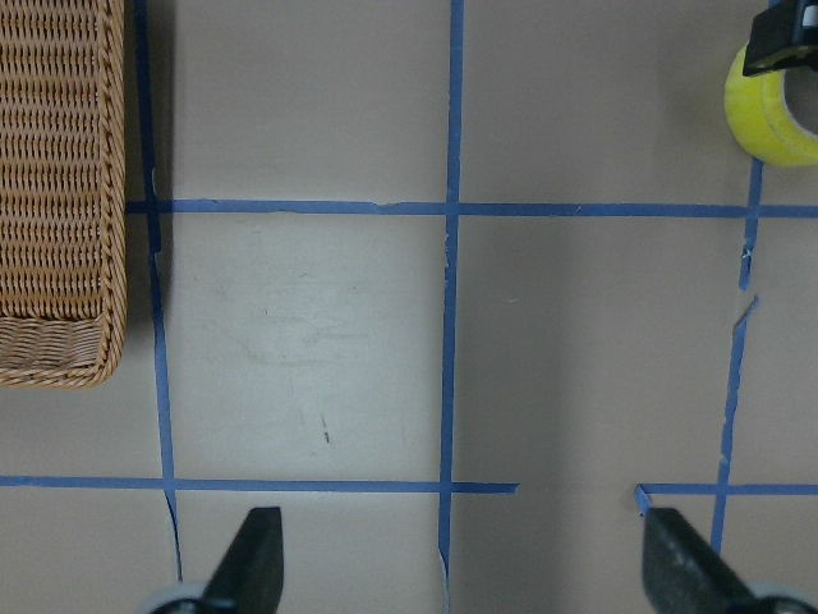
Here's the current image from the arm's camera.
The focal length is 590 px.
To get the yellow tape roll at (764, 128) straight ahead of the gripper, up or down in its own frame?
up
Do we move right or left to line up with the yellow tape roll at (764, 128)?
right
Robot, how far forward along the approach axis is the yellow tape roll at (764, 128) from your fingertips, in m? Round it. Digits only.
0.28
